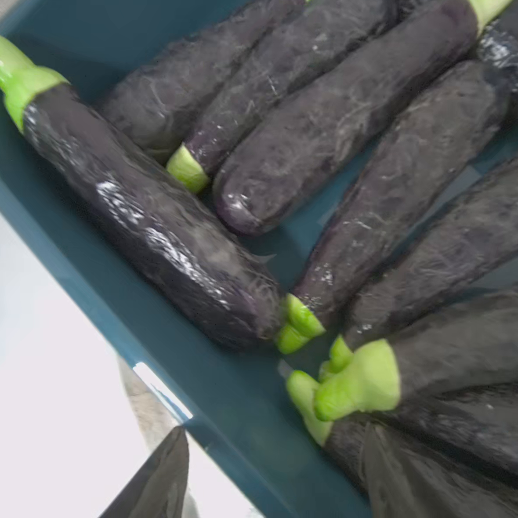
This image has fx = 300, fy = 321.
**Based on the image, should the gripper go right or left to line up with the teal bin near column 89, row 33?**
left

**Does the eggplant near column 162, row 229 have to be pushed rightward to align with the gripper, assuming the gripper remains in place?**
yep

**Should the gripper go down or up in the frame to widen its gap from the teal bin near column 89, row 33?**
down

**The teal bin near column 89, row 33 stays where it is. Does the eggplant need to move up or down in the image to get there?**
up

